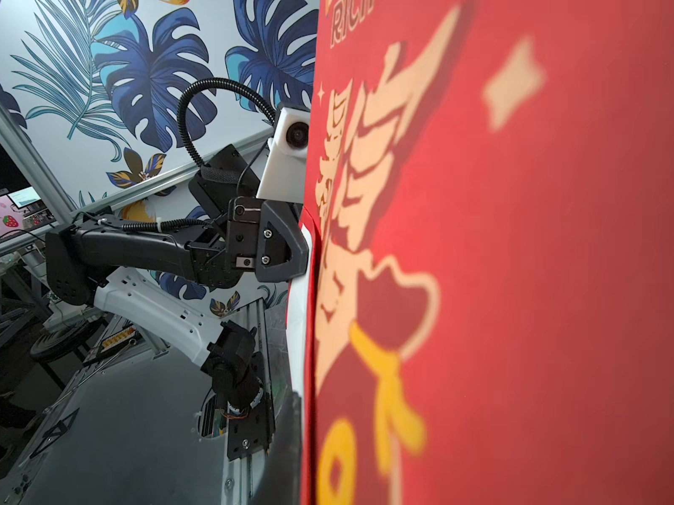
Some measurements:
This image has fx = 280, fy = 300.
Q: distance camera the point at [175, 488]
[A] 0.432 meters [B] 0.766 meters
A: [A] 0.432 meters
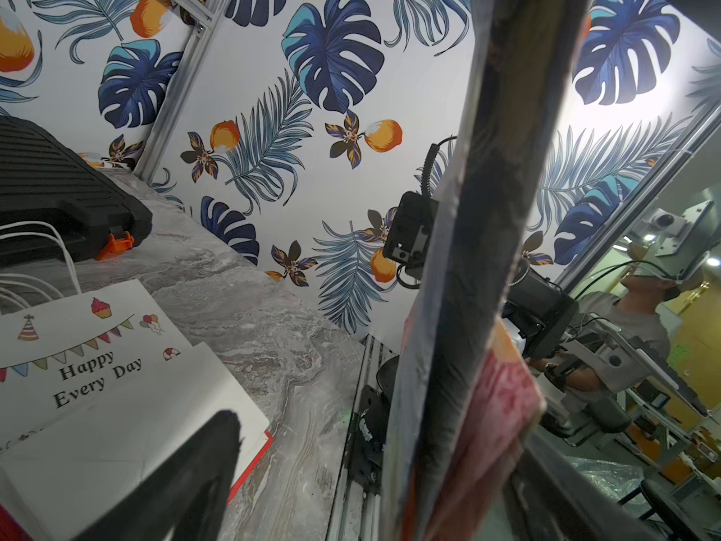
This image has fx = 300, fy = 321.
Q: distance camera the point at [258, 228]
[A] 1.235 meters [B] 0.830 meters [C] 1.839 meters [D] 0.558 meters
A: [B] 0.830 meters
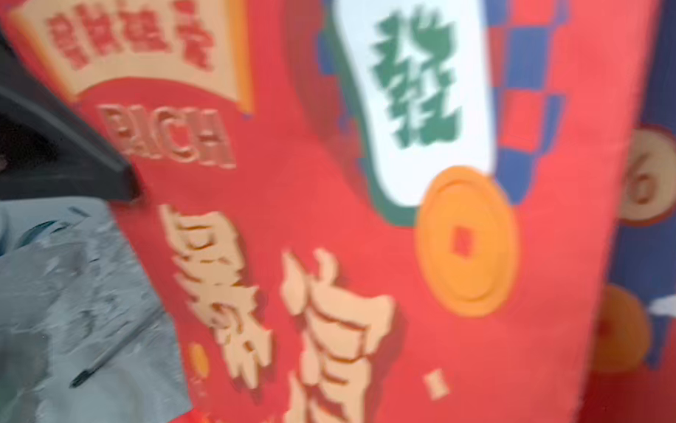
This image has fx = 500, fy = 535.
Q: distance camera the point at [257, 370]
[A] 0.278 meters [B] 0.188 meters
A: [B] 0.188 meters
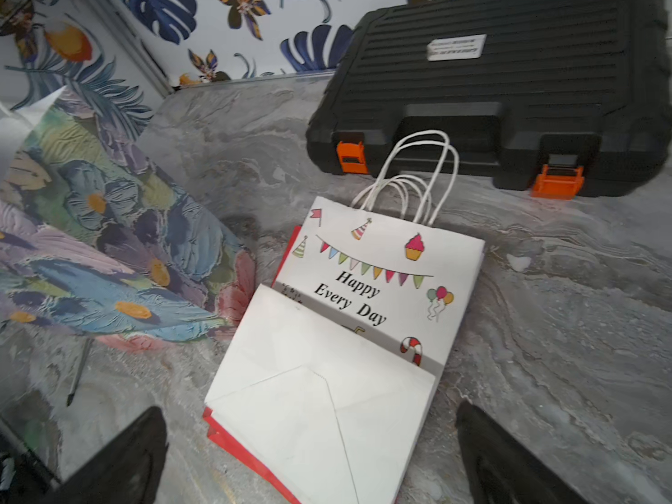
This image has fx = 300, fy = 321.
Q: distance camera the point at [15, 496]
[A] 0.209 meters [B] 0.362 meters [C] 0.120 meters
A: [B] 0.362 meters
